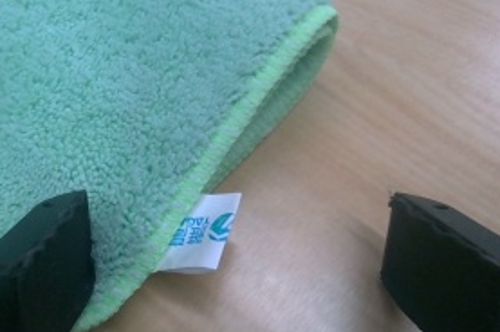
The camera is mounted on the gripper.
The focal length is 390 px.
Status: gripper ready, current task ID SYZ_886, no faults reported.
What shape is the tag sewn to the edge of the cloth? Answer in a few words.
Roughly rectangular

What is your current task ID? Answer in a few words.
SYZ_886

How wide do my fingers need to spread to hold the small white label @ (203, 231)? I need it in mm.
Close to 11 millimeters.

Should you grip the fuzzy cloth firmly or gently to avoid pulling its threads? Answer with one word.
Gently

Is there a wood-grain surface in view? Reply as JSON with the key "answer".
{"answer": "yes"}

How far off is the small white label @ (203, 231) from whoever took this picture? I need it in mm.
That's 89 millimeters.

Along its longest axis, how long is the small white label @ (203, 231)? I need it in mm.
around 19 millimeters

